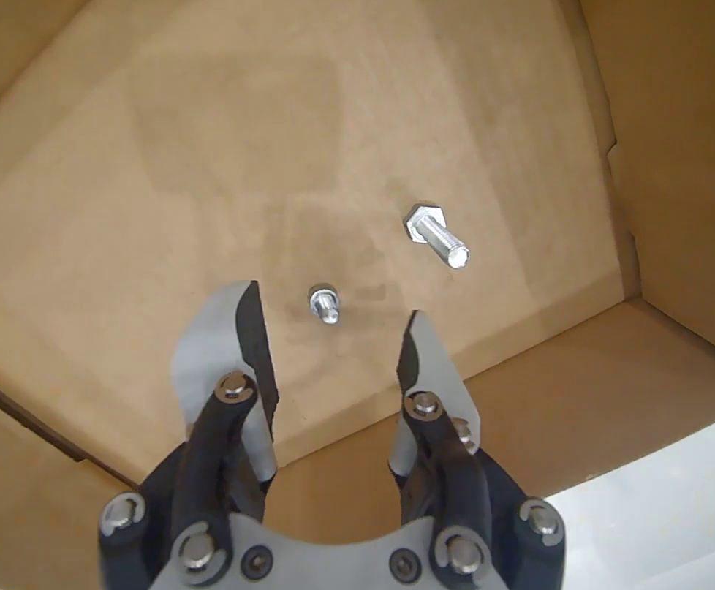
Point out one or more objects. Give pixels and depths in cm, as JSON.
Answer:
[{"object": "small silver bolt", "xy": [324, 304], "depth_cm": 14.2}, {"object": "larger hex bolt", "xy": [435, 237], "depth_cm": 11.9}]

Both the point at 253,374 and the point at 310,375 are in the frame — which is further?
the point at 310,375

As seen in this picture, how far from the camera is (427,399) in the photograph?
3.58 inches

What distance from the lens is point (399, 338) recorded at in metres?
0.162

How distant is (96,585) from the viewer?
15.2 centimetres

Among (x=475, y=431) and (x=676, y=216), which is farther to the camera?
(x=676, y=216)

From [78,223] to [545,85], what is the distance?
175mm

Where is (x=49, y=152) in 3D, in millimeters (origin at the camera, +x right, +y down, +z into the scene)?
(-109, -51, 114)

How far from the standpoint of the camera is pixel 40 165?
115mm

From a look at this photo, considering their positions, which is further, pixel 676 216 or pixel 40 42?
pixel 676 216

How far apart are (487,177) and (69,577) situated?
0.871 ft

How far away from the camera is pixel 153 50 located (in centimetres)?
10.6

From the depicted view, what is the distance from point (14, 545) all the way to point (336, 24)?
9.95 inches

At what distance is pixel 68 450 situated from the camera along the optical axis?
0.556 feet

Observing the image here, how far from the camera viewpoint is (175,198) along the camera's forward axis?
0.412ft

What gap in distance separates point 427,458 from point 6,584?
203mm

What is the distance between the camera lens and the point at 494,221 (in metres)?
0.142

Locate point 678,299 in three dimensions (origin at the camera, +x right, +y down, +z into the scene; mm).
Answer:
(125, 2, 138)
